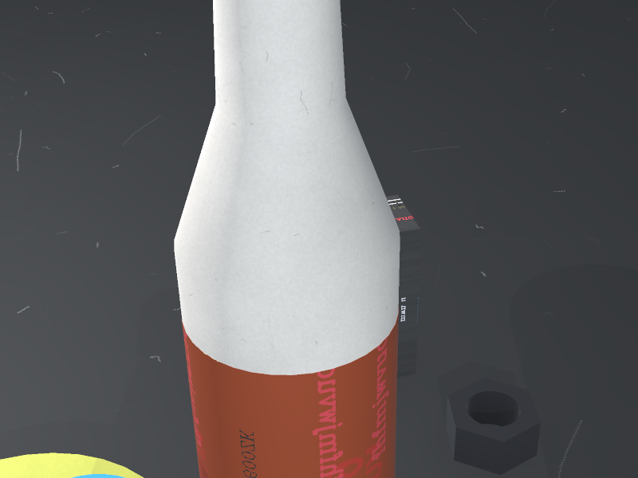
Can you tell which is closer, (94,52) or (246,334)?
(246,334)

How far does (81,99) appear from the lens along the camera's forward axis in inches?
27.23

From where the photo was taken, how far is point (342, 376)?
0.267m

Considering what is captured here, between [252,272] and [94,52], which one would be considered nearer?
[252,272]

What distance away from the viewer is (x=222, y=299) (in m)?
0.255

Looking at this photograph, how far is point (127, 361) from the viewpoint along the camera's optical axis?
453 mm

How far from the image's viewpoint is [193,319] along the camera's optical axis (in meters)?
0.269

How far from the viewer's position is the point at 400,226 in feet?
1.318

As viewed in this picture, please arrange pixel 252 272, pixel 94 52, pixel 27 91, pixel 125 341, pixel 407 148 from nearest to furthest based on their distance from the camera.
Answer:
pixel 252 272 < pixel 125 341 < pixel 407 148 < pixel 27 91 < pixel 94 52

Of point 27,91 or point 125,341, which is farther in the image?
point 27,91

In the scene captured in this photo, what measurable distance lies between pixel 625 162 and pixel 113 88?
33.9 cm

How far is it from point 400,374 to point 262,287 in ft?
0.655

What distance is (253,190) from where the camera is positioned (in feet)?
0.805

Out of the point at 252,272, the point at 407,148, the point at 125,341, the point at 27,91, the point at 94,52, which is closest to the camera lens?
the point at 252,272

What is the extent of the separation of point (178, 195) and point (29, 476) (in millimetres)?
243

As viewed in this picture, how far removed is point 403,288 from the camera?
41.5 centimetres

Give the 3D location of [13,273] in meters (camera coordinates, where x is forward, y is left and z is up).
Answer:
(0.514, 0.151, -0.017)

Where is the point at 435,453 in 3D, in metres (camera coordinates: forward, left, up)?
(0.400, -0.045, -0.083)

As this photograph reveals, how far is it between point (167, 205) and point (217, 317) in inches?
12.46

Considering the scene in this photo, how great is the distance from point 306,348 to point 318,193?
0.040 meters

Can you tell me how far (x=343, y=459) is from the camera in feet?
0.925

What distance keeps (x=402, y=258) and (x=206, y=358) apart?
151 mm

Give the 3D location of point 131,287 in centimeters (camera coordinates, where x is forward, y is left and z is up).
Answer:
(50.1, 9.0, -2.4)
